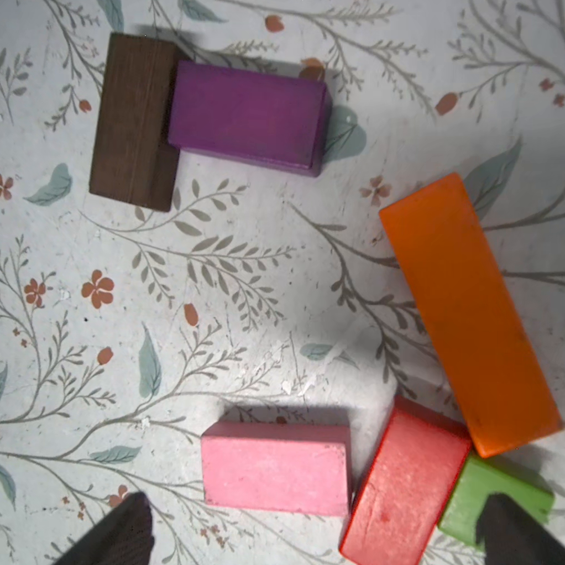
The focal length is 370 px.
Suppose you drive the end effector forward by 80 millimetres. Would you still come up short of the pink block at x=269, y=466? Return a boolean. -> false
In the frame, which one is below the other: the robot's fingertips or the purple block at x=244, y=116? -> the robot's fingertips
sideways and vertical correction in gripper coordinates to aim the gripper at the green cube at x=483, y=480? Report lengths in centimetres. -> 5.6 centimetres right; 2.2 centimetres down
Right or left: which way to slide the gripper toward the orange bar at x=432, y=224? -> right
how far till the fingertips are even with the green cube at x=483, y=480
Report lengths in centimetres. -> 2.8 centimetres
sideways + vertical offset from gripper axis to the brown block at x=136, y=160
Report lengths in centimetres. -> 7.5 centimetres left; 6.9 centimetres up
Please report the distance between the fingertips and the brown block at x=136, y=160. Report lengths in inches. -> 5.4 inches
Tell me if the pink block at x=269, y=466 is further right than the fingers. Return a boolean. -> false
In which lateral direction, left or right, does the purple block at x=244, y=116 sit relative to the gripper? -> left
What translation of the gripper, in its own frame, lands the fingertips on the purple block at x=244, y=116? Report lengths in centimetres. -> 3.0 centimetres left; 8.4 centimetres up; 8.9 centimetres forward
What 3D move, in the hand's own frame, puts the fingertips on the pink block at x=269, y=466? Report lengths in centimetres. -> 2.1 centimetres left; 3.2 centimetres down; 4.2 centimetres forward
